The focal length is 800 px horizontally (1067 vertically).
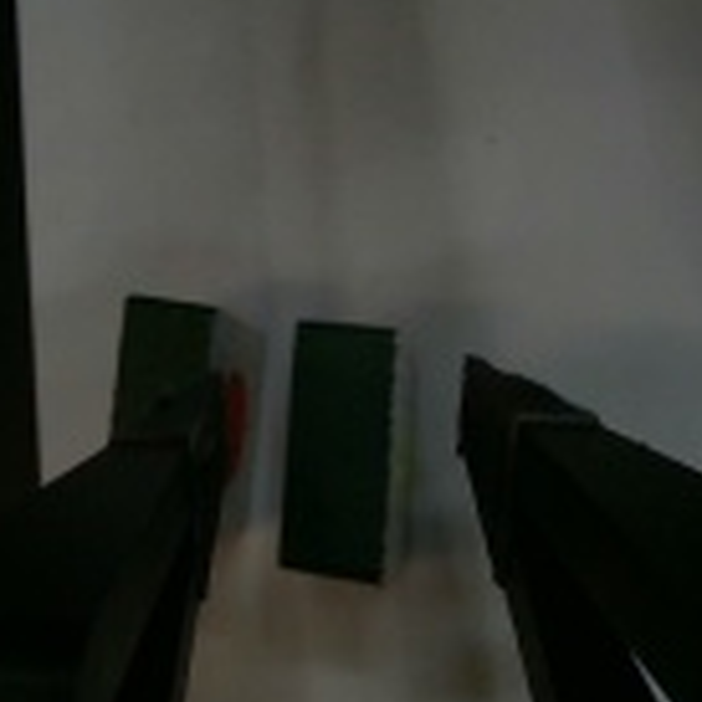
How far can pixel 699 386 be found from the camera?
173 mm

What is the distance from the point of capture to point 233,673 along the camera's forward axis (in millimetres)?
187

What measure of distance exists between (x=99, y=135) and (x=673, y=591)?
164 millimetres

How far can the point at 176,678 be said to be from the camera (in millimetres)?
114

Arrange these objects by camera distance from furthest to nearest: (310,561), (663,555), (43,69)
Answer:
(43,69), (310,561), (663,555)

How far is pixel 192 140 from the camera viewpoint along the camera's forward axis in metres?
0.20

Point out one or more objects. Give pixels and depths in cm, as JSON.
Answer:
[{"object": "white cutting board", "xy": [637, 120], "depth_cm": 17.9}]

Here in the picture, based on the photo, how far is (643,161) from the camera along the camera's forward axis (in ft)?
0.58

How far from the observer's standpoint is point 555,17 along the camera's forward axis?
0.601 feet

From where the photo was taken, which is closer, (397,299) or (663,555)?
(663,555)

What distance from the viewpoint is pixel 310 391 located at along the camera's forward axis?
6.27 inches

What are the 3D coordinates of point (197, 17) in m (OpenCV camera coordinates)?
(-0.039, -0.063, 0.198)

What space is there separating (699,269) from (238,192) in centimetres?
10.3

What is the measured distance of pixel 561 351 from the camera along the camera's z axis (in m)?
0.18

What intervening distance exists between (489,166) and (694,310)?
4.8cm

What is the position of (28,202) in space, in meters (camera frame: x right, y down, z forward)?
(-0.085, -0.029, 0.202)

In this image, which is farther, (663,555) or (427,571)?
(427,571)

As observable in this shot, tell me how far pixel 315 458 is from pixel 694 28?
0.11m
